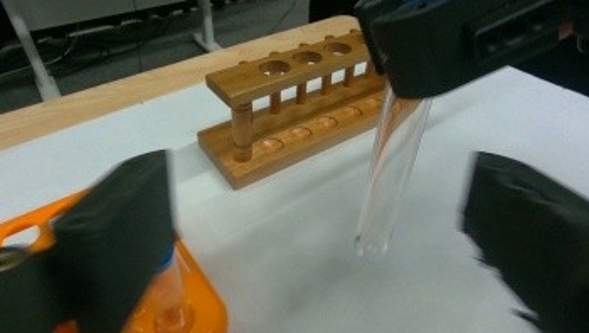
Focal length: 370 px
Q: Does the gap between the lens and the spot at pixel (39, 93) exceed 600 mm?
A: Yes
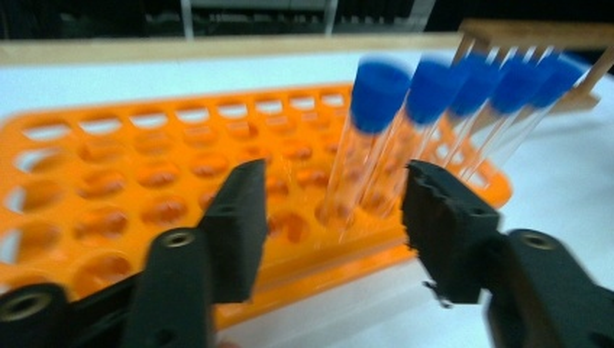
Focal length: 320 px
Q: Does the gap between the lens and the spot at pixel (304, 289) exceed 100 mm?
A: Yes
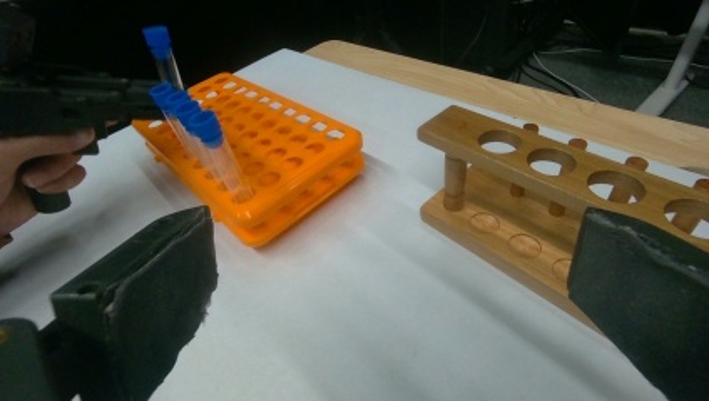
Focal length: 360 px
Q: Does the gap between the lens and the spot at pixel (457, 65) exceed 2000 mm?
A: No
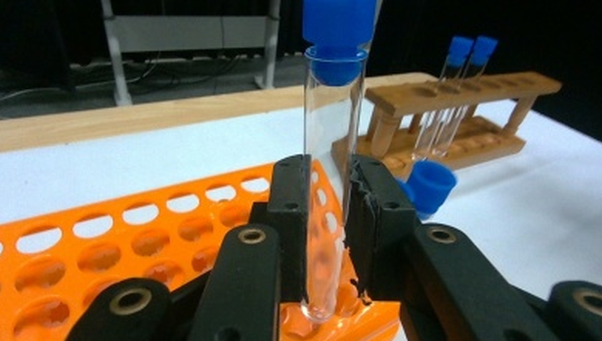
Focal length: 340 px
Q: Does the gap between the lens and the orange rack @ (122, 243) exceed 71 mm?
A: Yes
